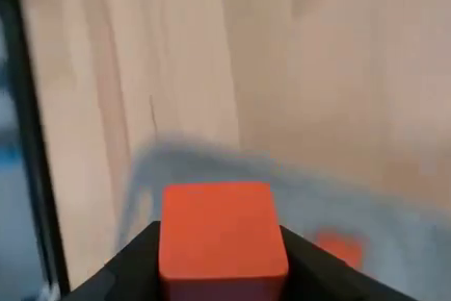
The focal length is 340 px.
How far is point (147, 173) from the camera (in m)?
0.273
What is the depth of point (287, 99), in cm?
22.2
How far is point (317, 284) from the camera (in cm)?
6.6
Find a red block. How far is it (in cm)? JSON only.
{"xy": [222, 243], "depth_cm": 7.7}
